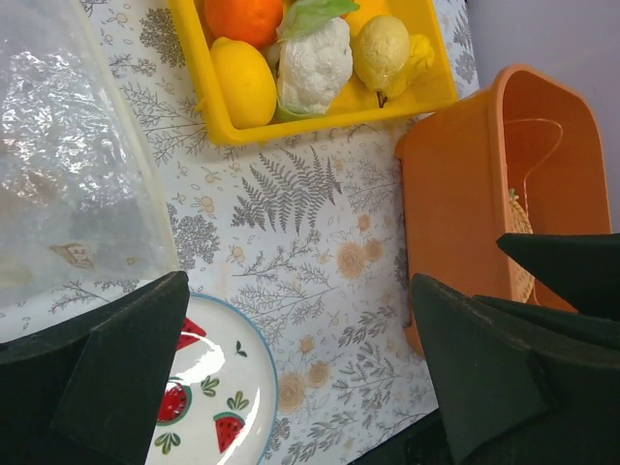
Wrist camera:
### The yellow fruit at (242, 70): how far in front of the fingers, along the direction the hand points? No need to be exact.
25 cm

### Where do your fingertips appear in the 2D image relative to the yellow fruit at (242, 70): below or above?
below

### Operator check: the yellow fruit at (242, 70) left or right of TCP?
left

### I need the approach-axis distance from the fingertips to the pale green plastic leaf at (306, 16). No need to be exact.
29 cm

